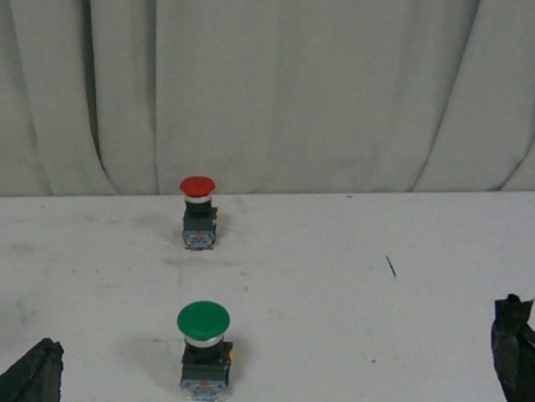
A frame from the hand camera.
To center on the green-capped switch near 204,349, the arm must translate left.
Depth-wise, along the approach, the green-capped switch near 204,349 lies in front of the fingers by 20.9 cm.
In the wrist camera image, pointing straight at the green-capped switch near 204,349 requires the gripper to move down.
